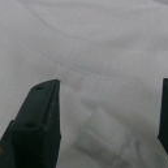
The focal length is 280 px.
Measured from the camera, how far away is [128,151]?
0.097 meters

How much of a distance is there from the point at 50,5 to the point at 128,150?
0.088 metres

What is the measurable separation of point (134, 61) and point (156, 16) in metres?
0.032

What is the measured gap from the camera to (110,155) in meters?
0.098

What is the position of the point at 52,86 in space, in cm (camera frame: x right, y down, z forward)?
(-1.0, 0.1, 9.4)

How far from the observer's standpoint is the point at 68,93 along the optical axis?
11.9 centimetres

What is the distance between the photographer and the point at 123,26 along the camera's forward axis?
0.146 m

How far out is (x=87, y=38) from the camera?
5.55 inches

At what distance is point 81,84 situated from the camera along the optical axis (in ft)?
0.425

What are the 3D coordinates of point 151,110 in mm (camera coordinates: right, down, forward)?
(30, 11, 125)

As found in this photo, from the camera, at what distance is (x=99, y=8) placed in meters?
0.150

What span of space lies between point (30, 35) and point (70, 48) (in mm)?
21

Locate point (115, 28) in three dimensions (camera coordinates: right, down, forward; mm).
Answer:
(16, -29, 145)

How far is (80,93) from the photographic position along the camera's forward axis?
125 millimetres

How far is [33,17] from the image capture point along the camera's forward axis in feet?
0.472
